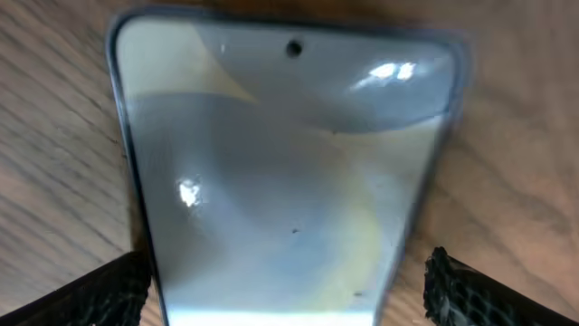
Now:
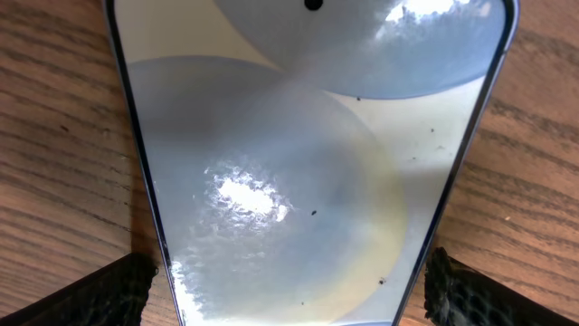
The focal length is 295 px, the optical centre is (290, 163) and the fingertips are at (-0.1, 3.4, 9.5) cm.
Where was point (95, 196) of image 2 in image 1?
[95, 200]
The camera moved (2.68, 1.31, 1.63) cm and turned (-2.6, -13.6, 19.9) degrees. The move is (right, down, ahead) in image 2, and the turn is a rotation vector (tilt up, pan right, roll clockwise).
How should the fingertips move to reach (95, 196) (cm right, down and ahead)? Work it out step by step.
Same point in image 1: (95, 200)
Lens distortion: small
Corrected for the turn = (95, 200) rotated by (2.6, 13.6, -19.9) degrees = (202, 229)
Shift in x = 202 - 95 = 107 px
Pixels from centre = 202 - 290 = -88 px
Depth = (focal length * move right - pixels from centre * move ahead) / shift = (295 * 2.68 - (-88) * 1.63) / 107 = (790.6 - (-143.44)) / 107 = 934.04 / 107 = 8.7 cm
Right of the camera = (x - centre x) * depth / focal length = (95 - 290) * 8.7 / 295 = -5.8 cm
Down from the camera = (y - centre y) * depth / focal length = (196 - 163) * 8.7 / 295 = 1.0 cm
From the fingertips = (right, down, depth) - fingertips = (-5.8, 1.0, 8.7) - (-0.1, 3.4, 9.5) = (-5.7, -2.4, -0.8) cm
If I closed now, would that point be between the fingertips? no
